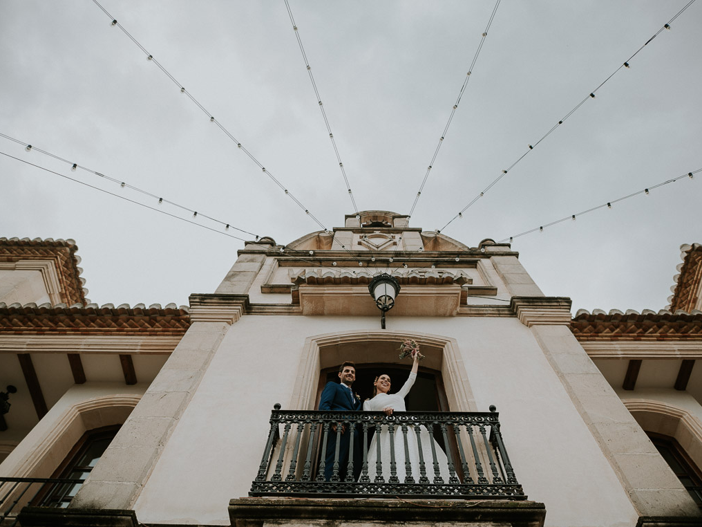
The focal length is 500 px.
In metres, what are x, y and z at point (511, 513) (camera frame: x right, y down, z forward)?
(1.33, 2.07, 4.05)

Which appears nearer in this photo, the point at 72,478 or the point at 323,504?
the point at 323,504

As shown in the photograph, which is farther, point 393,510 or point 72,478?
point 72,478

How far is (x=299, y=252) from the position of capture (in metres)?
10.8

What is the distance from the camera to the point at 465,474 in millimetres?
4560

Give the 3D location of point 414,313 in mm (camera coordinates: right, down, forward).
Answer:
(1079, 844, 8292)

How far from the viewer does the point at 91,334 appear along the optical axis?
8.22 metres

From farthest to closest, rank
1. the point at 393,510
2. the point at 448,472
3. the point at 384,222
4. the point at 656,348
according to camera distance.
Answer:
the point at 384,222
the point at 656,348
the point at 448,472
the point at 393,510

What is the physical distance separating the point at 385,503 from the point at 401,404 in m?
1.82

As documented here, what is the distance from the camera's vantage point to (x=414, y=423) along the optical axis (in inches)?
204

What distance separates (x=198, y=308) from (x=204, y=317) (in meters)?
0.26

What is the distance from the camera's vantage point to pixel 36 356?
815 cm

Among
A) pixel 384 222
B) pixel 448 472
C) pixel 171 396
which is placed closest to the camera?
pixel 448 472

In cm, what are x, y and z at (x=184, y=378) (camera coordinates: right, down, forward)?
(-214, 149, 648)

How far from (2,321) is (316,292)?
16.6ft

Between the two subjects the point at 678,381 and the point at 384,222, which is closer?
the point at 678,381

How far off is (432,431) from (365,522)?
1.39 meters

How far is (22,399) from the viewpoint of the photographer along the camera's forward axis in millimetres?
8566

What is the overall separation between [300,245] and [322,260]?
1947mm

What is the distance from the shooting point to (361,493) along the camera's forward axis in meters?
4.41

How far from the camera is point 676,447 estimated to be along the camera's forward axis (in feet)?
24.7

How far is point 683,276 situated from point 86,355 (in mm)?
16875

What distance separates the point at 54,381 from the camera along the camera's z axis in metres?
8.43
